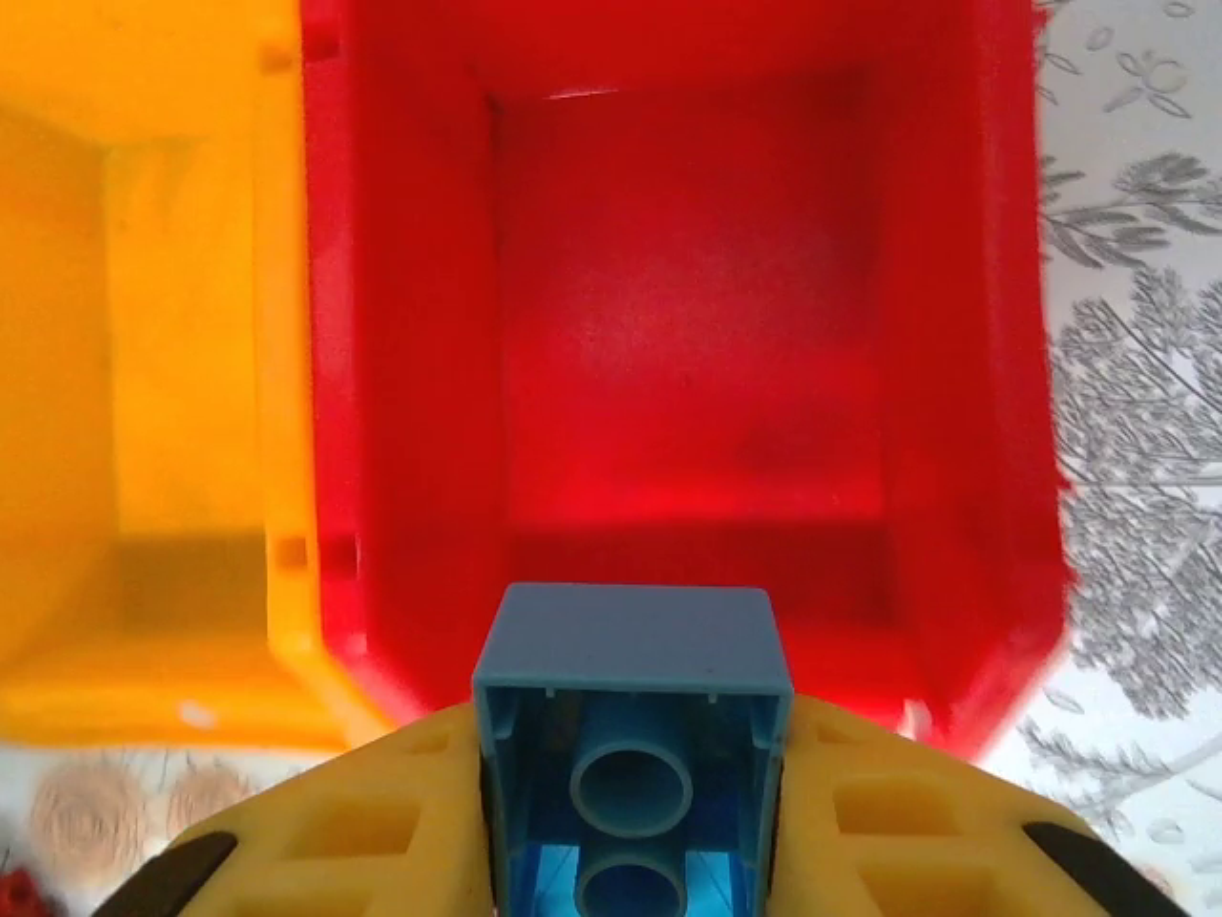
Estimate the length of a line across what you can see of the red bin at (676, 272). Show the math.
Real span ≈ 12.0 cm
Edges: (314, 377), (1045, 377)
Span in the image = 1045 - 314 = 731 px
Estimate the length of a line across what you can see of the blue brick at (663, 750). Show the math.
Real span ≈ 3.0 cm
Edges: (482, 750), (781, 750)
Span in the image = 781 - 482 = 299 px
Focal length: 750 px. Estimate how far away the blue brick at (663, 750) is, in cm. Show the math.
Distance from the camera = focal length * real span / span in the image = 750 * 3.0 / 299 = 7.5 cm
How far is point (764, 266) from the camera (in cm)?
19.2
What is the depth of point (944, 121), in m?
0.14
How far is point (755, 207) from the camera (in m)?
0.19
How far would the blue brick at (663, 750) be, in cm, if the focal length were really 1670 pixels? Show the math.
Distance from the camera = focal length * real span / span in the image = 1670 * 3.0 / 299 = 16.8 cm
